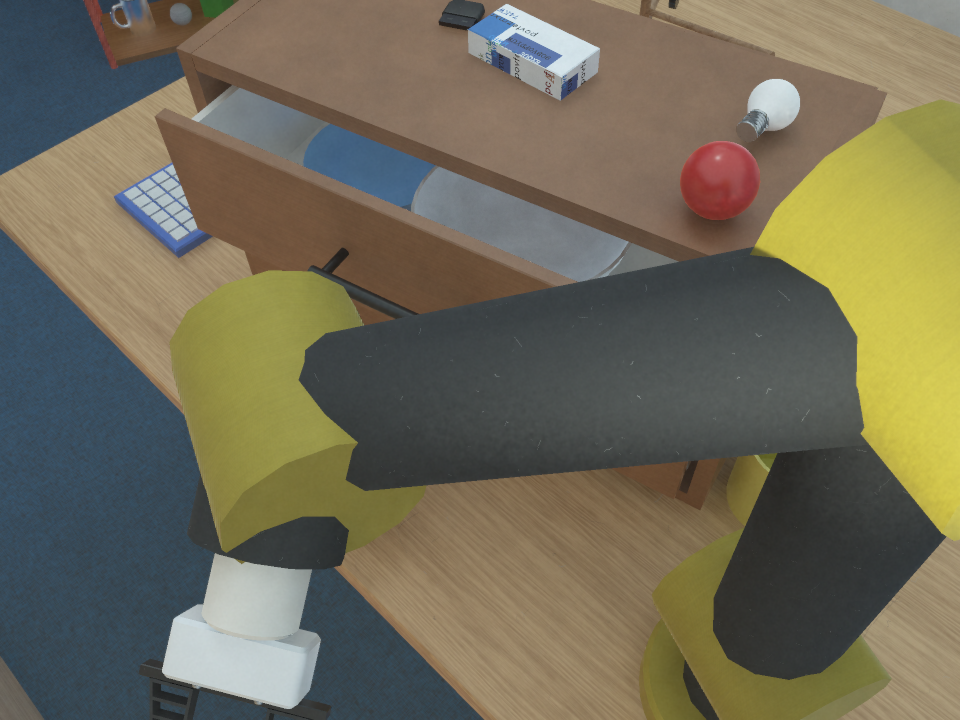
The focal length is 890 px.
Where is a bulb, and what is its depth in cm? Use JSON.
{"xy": [769, 109], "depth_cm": 61.9}
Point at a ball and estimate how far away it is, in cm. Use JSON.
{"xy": [720, 180], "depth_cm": 55.6}
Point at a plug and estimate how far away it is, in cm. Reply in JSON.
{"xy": [462, 14], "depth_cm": 73.1}
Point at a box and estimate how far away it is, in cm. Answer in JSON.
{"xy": [533, 51], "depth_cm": 67.3}
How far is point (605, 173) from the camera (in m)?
0.62
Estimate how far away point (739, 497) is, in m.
0.78
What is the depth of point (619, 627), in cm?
74.1
